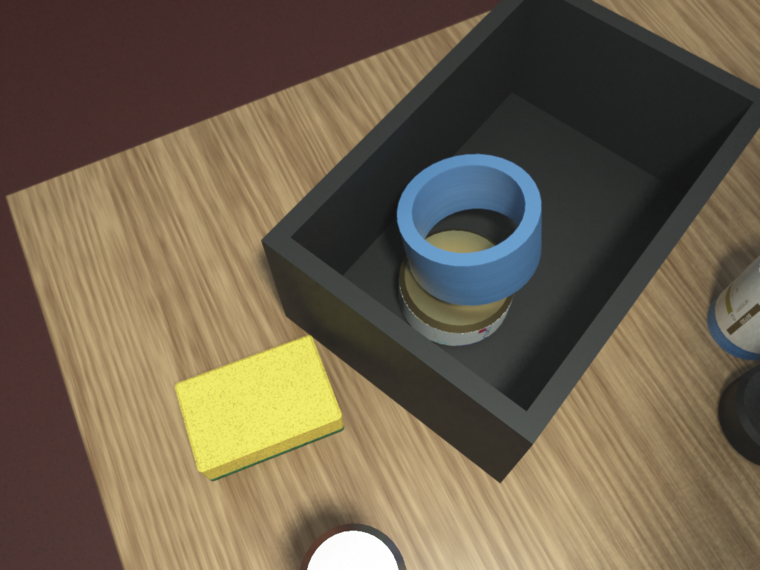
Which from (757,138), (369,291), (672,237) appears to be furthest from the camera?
(757,138)

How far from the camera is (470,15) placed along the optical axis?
1601 millimetres

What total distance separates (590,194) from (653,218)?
53 millimetres

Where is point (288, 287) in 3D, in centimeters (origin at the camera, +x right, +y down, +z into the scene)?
(-6.2, 0.2, 47.5)

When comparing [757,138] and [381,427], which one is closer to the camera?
[381,427]

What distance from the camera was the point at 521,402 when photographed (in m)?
0.509

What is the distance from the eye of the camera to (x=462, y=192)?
51.9 cm

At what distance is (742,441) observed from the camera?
1.575 ft

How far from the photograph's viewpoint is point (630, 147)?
1.920ft

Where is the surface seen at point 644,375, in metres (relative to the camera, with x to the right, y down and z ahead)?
(0.195, 0.067, 0.520)

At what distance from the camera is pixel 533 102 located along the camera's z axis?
0.623 meters

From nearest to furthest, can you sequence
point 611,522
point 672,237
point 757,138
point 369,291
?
point 672,237 → point 611,522 → point 369,291 → point 757,138

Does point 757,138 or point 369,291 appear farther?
point 757,138

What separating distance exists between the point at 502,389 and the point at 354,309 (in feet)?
0.514

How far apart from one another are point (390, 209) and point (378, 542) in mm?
278

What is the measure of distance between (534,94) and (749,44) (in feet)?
0.730

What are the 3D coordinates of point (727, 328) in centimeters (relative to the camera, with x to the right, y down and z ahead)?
(25.2, 3.1, 51.1)

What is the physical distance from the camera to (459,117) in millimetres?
556

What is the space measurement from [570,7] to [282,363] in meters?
0.333

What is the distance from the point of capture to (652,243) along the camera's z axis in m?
0.432

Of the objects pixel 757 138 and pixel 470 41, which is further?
pixel 757 138

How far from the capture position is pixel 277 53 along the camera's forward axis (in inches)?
61.31

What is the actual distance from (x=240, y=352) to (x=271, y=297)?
0.049 meters
